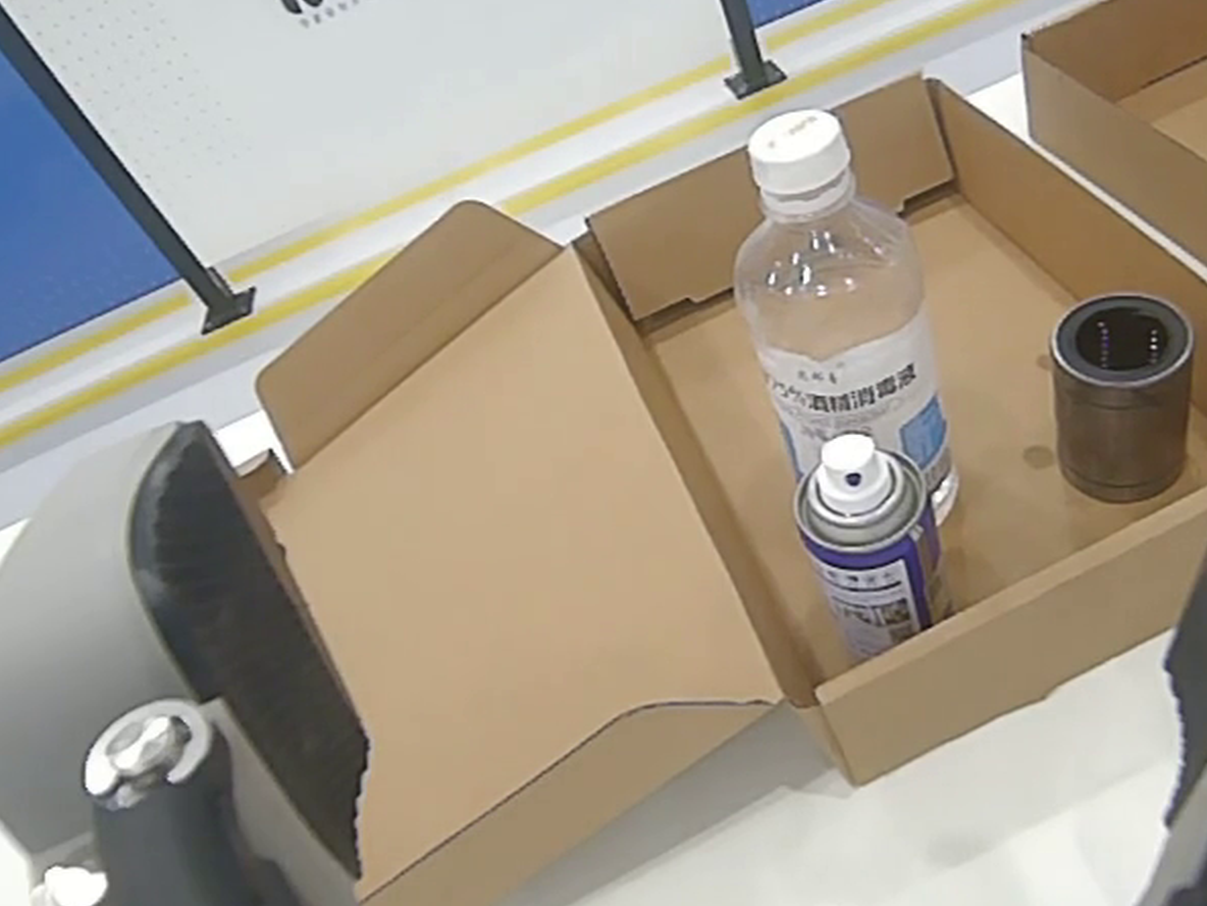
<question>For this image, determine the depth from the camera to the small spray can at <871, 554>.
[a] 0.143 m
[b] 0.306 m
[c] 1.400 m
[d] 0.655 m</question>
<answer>[b] 0.306 m</answer>
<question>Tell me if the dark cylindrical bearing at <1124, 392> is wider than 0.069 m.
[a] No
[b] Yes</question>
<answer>[a] No</answer>
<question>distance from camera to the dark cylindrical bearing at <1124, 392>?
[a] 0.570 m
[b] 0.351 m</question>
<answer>[b] 0.351 m</answer>
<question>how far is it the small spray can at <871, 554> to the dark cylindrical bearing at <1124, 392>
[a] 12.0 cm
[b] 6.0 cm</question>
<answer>[a] 12.0 cm</answer>
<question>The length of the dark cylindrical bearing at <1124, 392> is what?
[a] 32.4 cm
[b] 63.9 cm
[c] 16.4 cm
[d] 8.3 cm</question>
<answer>[d] 8.3 cm</answer>
